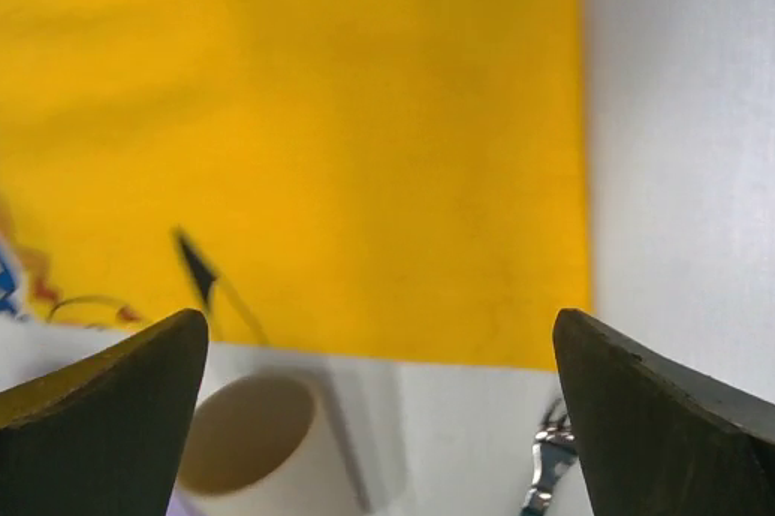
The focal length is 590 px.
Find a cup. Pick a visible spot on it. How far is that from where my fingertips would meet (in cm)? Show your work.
Where the fingertips would meet: pixel (378, 318), depth ≈ 14.9 cm
Cup: pixel (292, 498), depth ≈ 29.5 cm
Forward = object depth − fingertip depth = 29.5 − 14.9 = 14.6 cm
Right of the fingertips ≈ -4.7 cm
Down from the fingertips ≈ 11.2 cm
Distance = √(forward² + right² + down²) = √(14.6² + (-4.7)² + 11.2²) = 19.0 cm
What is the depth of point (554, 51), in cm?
20.6
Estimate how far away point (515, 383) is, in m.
0.287
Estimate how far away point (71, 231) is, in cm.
35.4
